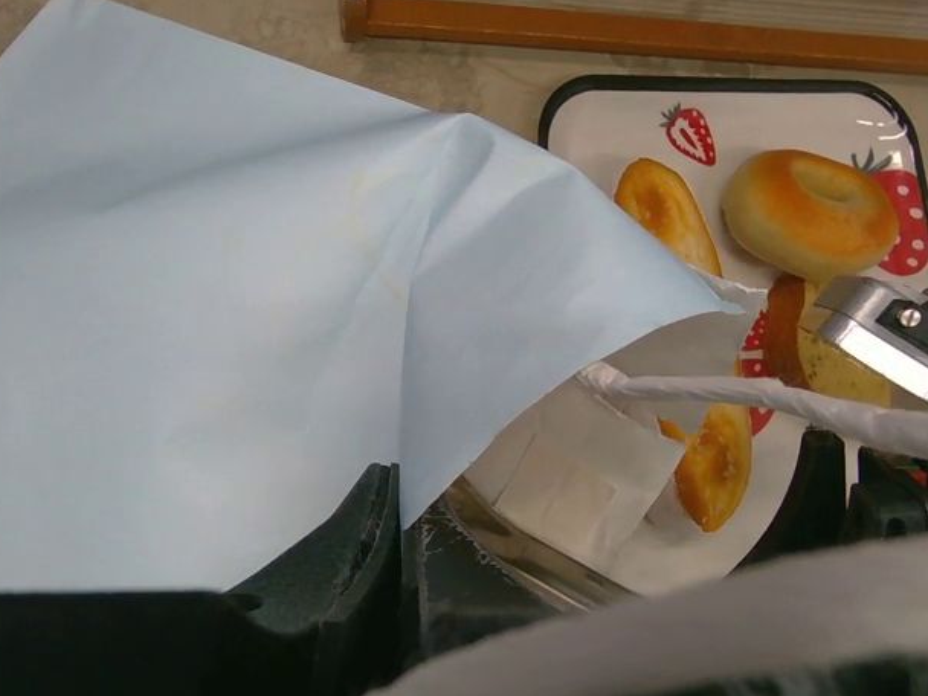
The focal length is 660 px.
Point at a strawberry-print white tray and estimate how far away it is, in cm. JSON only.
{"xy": [692, 122], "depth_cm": 40.7}
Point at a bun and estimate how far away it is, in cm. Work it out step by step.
Position in the image: (808, 211)
Edge pixels: (725, 187), (893, 243)
Apparent size = √((893 - 725)² + (243 - 187)²) = 177 px
True size ≈ 9.6 cm
Depth = focal length × true size / apparent size = 660 × 9.6 / 177 = 35.8 cm
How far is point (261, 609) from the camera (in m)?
0.070
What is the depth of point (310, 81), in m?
0.308
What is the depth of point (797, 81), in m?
0.423
